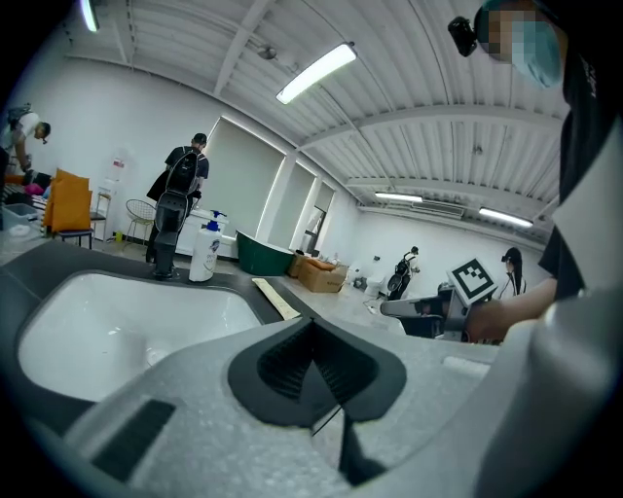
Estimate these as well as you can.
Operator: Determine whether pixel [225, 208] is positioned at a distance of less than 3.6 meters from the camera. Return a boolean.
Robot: true
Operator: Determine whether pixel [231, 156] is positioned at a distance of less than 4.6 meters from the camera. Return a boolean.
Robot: true
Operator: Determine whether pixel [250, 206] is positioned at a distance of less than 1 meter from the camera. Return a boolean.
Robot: false
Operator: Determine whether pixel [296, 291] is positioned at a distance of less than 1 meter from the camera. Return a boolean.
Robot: false
